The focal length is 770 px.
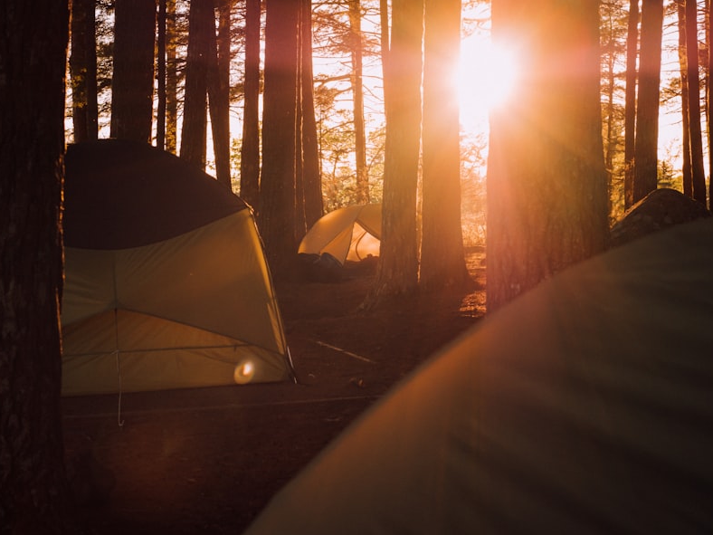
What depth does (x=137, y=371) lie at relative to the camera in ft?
21.7

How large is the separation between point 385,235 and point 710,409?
8.96m

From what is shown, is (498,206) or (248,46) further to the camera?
(248,46)

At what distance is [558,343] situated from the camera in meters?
2.19

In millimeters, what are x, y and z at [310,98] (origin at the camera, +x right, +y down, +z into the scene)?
(-1127, -4166, 18890)

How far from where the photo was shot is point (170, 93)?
82.8 feet

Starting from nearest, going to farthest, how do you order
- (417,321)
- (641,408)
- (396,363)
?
1. (641,408)
2. (396,363)
3. (417,321)

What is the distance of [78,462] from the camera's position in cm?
429

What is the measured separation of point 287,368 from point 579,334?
494cm

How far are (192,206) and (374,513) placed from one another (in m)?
5.06

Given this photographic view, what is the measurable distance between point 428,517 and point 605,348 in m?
0.65

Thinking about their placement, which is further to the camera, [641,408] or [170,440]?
[170,440]

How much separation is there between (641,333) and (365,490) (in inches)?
34.1

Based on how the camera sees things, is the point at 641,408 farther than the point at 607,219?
No

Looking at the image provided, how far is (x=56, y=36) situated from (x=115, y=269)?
3.04 m

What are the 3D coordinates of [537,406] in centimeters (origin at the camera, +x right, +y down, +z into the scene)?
(48, 37, 207)

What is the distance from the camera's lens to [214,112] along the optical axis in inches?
776

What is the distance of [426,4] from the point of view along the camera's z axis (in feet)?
37.3

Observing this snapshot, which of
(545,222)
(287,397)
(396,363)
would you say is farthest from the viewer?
(396,363)

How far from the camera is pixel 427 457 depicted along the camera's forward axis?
84.4 inches

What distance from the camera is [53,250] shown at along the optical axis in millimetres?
3469

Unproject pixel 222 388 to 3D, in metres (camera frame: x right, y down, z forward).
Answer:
(-1.20, 1.08, 6.82)

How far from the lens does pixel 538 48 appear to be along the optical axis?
15.6 feet
